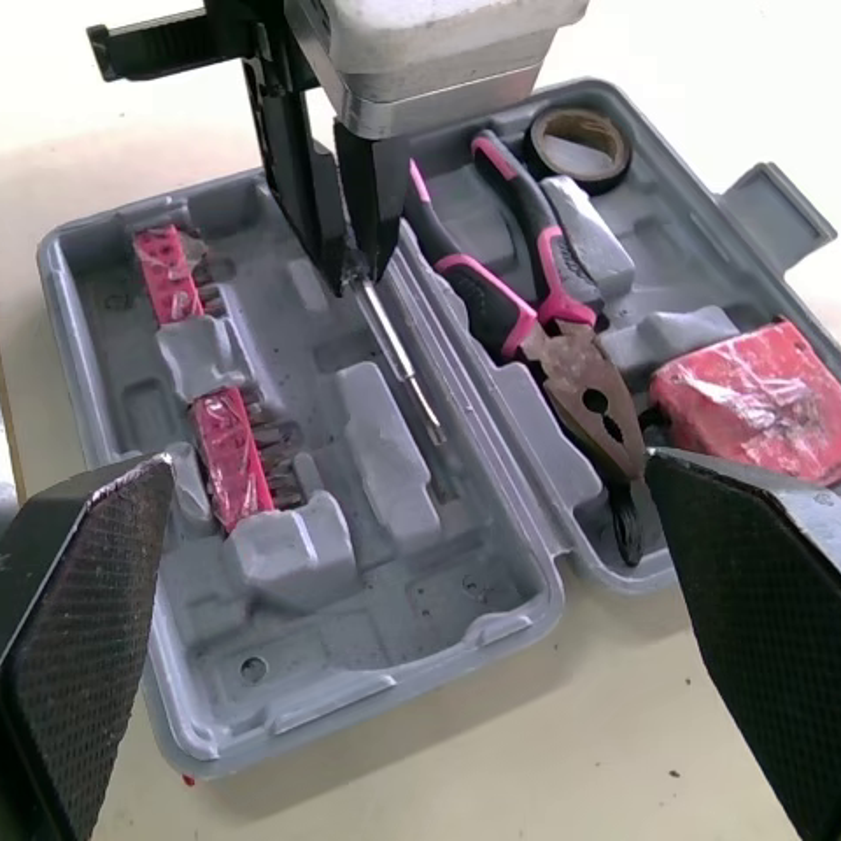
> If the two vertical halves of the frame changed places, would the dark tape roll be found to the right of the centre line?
No
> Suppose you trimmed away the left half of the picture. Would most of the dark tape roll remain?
Yes
